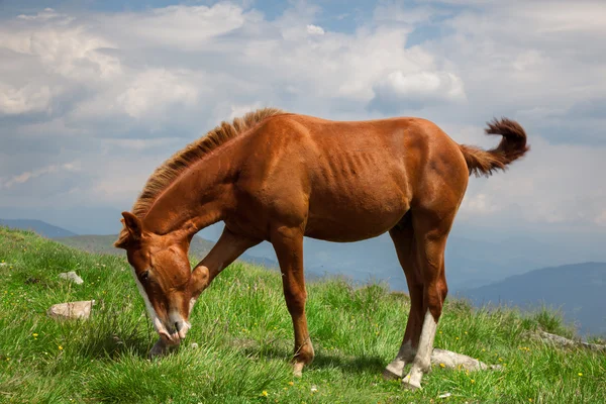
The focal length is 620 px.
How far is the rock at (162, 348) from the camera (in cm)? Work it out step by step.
Edge pixels: (151, 348), (178, 348)
True size ~ 26.3 cm
Apparent size = 178 - 151 = 27 px
Depth = focal length * true size / apparent size = 620 * 26.3 / 27 = 603.9 cm
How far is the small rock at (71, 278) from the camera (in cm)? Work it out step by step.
Edge pixels: (59, 273), (83, 282)
True size ~ 39.5 cm
Apparent size = sqrt((83 - 59)**2 + (282 - 273)**2) = 26 px
Depth = focal length * true size / apparent size = 620 * 39.5 / 26 = 941.9 cm
